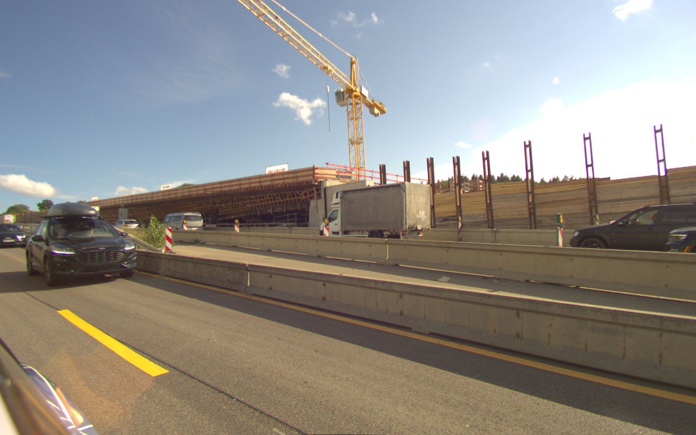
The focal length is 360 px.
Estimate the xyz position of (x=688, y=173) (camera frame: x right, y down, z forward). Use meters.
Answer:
(16.85, -2.01, 17.60)

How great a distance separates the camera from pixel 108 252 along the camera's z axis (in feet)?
30.7

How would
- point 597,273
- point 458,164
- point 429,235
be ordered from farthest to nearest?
point 458,164 > point 429,235 > point 597,273

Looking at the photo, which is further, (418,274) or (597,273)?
(418,274)

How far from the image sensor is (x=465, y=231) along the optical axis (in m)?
20.7

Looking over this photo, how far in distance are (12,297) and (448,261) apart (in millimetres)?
9967

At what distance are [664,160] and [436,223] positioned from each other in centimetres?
1169

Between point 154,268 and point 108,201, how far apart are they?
64.7 metres

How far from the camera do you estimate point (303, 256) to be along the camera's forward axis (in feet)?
49.4

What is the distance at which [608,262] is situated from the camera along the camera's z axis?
274 inches

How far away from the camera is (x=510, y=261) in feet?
27.6

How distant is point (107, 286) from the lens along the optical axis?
8.69 meters

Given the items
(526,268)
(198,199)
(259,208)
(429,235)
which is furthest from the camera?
(198,199)

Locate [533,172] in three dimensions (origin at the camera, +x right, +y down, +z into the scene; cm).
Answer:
(1163, -261, 2202)

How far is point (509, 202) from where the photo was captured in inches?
892

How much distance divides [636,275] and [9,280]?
14954 millimetres

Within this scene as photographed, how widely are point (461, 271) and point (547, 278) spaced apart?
2078mm

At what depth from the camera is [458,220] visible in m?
24.6

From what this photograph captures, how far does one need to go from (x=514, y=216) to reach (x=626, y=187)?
565cm

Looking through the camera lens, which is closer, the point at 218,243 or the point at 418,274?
the point at 418,274

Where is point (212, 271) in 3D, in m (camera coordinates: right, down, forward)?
(-2.96, 1.21, 8.24)

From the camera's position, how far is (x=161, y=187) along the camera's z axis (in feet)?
170

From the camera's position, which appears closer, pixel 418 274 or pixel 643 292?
pixel 643 292
